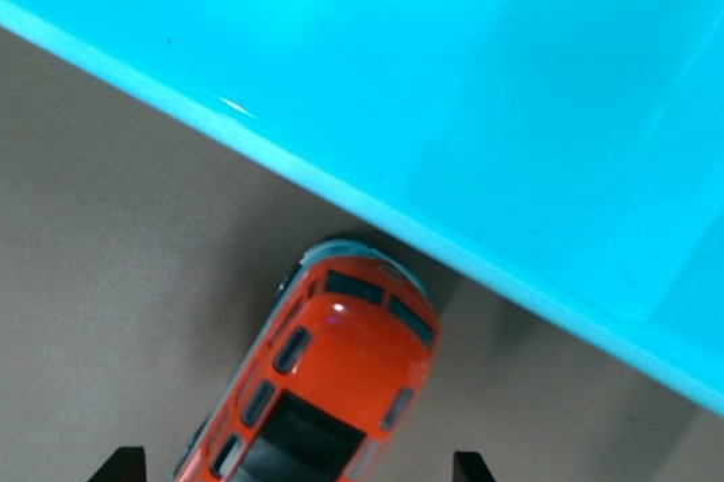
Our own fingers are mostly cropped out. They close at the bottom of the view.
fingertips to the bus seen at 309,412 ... 0.028 metres
